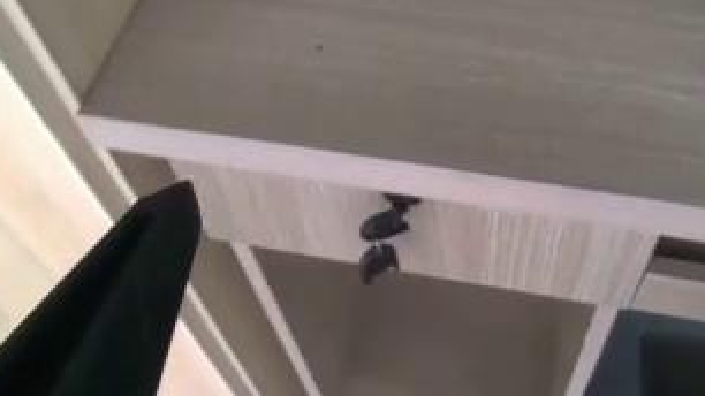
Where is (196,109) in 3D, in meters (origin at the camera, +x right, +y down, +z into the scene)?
(-0.078, -0.044, 0.390)

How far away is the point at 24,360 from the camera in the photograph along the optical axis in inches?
3.56

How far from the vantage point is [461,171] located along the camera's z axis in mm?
351

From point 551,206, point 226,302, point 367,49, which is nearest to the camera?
point 551,206

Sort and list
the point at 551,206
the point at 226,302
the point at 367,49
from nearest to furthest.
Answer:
1. the point at 551,206
2. the point at 367,49
3. the point at 226,302

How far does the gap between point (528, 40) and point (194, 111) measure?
0.177 m

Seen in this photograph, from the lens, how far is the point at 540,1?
1.350ft

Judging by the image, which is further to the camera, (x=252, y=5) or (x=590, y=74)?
(x=252, y=5)

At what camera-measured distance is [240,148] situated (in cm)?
38.2

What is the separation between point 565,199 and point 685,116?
0.252 feet

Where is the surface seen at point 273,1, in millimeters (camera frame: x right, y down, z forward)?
(-43, -110, 431)

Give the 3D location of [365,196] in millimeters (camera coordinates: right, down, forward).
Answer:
(8, 0, 412)

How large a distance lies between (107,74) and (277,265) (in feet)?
0.815

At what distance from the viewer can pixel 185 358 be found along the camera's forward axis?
650 millimetres

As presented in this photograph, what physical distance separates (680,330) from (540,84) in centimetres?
74.5

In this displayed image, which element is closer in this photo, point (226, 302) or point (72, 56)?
point (72, 56)

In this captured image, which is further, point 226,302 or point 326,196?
point 226,302

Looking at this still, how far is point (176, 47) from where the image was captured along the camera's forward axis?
41.7cm

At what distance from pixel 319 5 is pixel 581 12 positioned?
0.144 m

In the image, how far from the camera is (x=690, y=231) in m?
0.340

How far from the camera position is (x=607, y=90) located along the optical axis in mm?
371

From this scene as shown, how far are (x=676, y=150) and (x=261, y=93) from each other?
0.207 meters

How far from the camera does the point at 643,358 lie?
0.959 m
